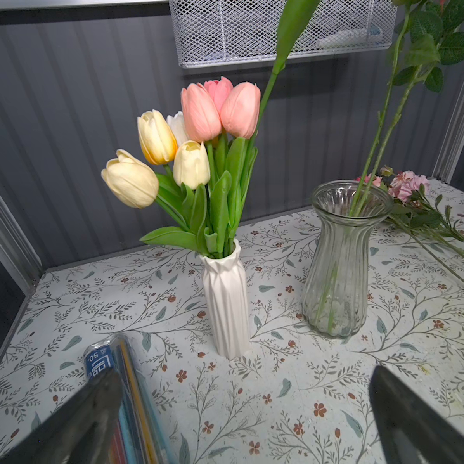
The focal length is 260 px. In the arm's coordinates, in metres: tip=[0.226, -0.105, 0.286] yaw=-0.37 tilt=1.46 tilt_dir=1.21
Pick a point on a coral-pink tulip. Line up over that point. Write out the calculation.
Coral-pink tulip: pixel (217, 88)
Where the gripper would land: below the picture
Gap right in the picture ≈ -0.016 m
Gap up in the picture ≈ 0.215 m
Picture right, in the arm's axes = (cos(yaw), sin(yaw)) = (cos(-0.37), sin(-0.37)) = (0.932, -0.362)
Picture up, in the arm's axes = (-sin(yaw), cos(yaw)) = (0.362, 0.932)
Move = gap right × picture right + gap up × picture up = -0.016 × (0.932, -0.362) + 0.215 × (0.362, 0.932) = (0.063, 0.206) m
Target = tip + move = (0.226, -0.105) + (0.063, 0.206) = (0.289, 0.101) m
Length of the move = √(0.063² + 0.206²) = 0.215 m
Lined up before the move (within 0.02 m)? 0.215 ≥ 0.02, so no
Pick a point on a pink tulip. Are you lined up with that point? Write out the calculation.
Pink tulip: pixel (238, 113)
Where the gripper would land: below the picture
Gap right in the picture ≈ 0.003 m
Gap up in the picture ≈ 0.187 m
Picture right, in the arm's axes = (cos(yaw), sin(yaw)) = (cos(-0.37), sin(-0.37)) = (0.932, -0.362)
Picture up, in the arm's axes = (-sin(yaw), cos(yaw)) = (0.362, 0.932)
Move = gap right × picture right + gap up × picture up = 0.003 × (0.932, -0.362) + 0.187 × (0.362, 0.932) = (0.070, 0.173) m
Target = tip + move = (0.226, -0.105) + (0.070, 0.173) = (0.296, 0.068) m
Length of the move = √(0.070² + 0.173²) = 0.187 m
Lined up (within 0.02 m)? 0.187 ≥ 0.02, so no
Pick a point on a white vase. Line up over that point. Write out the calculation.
White vase: pixel (225, 285)
Where the gripper would land: below the picture
Gap right in the picture ≈ -0.031 m
Gap up in the picture ≈ 0.180 m
Picture right, in the arm's axes = (cos(yaw), sin(yaw)) = (cos(-0.37), sin(-0.37)) = (0.932, -0.362)
Picture up, in the arm's axes = (-sin(yaw), cos(yaw)) = (0.362, 0.932)
Move = gap right × picture right + gap up × picture up = -0.031 × (0.932, -0.362) + 0.180 × (0.362, 0.932) = (0.036, 0.179) m
Target = tip + move = (0.226, -0.105) + (0.036, 0.179) = (0.262, 0.074) m
Length of the move = √(0.036² + 0.179²) = 0.183 m
Lined up before the move (within 0.02 m)? 0.183 ≥ 0.02, so no
